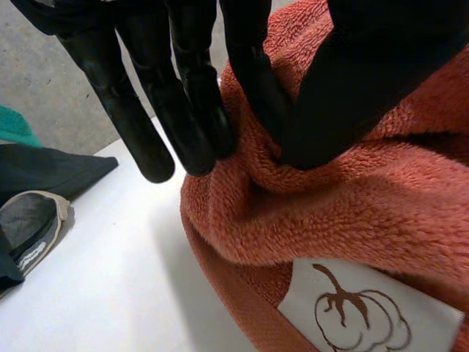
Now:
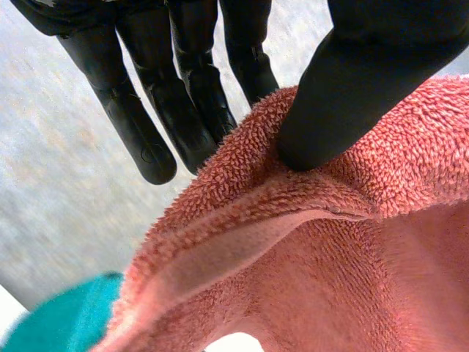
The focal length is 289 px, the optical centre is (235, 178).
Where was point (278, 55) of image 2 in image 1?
out of view
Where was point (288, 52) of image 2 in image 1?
out of view
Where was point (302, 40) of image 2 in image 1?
out of view
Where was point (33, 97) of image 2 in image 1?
out of view
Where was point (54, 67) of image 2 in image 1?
out of view
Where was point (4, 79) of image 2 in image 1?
out of view
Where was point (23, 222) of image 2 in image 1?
out of view
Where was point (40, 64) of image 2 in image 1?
out of view
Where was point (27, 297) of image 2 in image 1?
out of view
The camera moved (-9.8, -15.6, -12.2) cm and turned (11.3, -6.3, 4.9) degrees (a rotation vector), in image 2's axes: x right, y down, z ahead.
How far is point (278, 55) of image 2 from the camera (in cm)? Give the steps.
In image 1: out of view, so can't triangulate
Depth by eye: about 76.9 cm
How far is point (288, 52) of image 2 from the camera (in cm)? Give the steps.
In image 1: out of view, so can't triangulate
Depth by eye: about 77.9 cm
